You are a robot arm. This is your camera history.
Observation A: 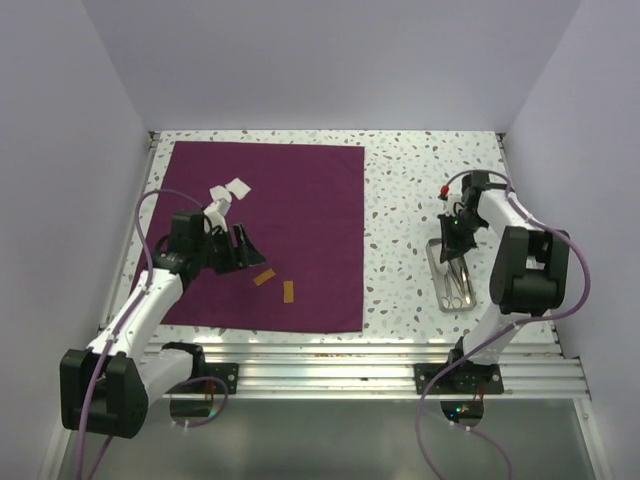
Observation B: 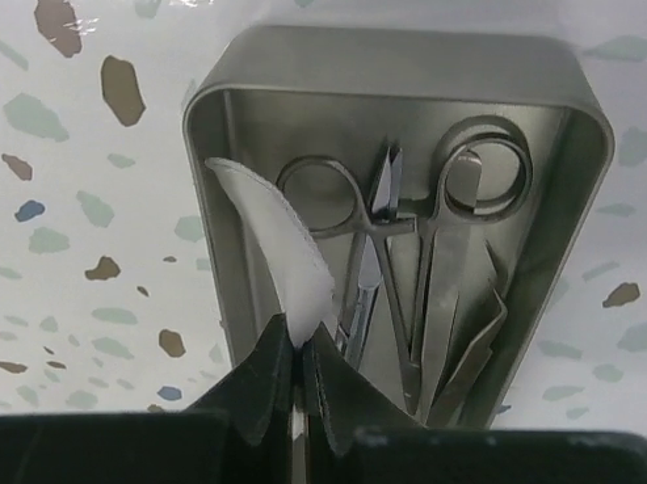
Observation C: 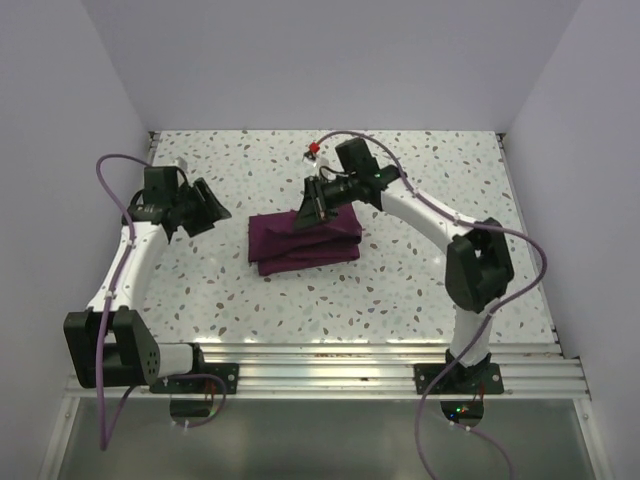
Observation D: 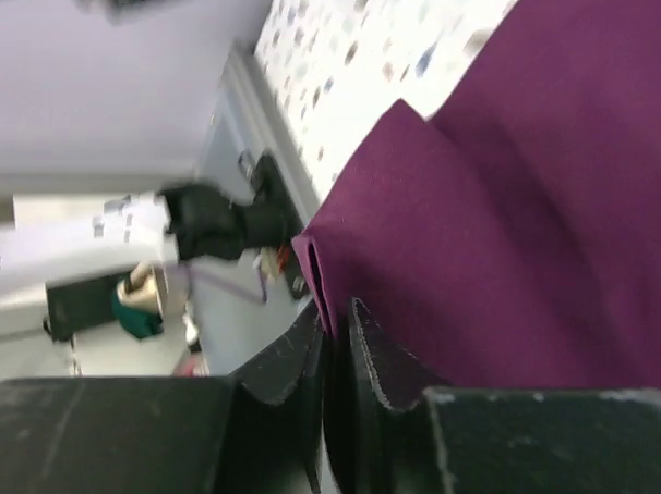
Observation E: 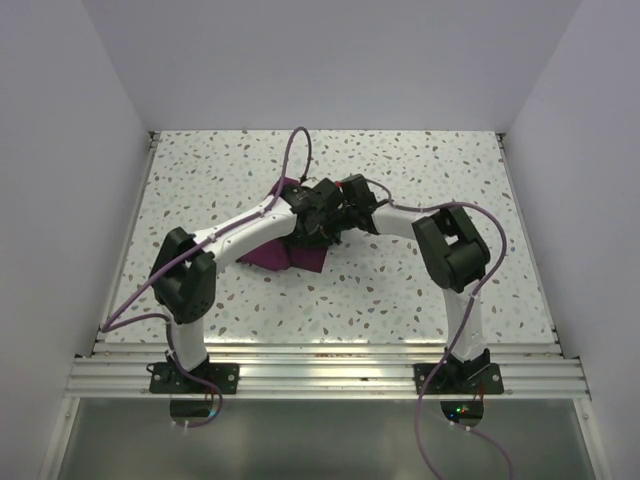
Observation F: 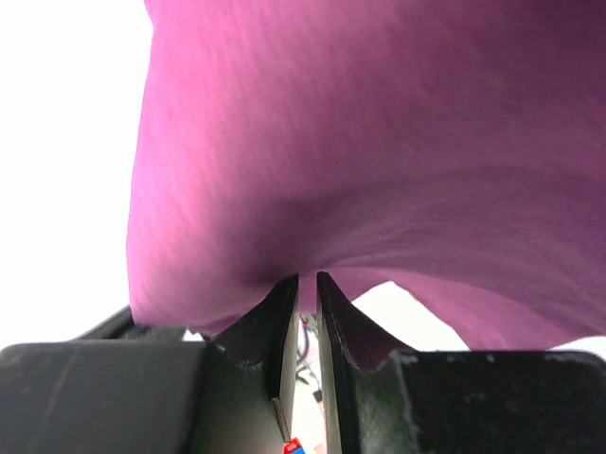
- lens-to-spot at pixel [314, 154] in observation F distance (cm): 9
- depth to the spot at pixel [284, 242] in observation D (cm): 54
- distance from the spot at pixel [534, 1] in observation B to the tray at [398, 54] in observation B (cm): 3
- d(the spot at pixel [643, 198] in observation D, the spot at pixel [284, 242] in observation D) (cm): 40
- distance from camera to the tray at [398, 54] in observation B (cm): 11
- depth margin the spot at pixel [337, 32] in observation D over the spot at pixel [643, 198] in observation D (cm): 24
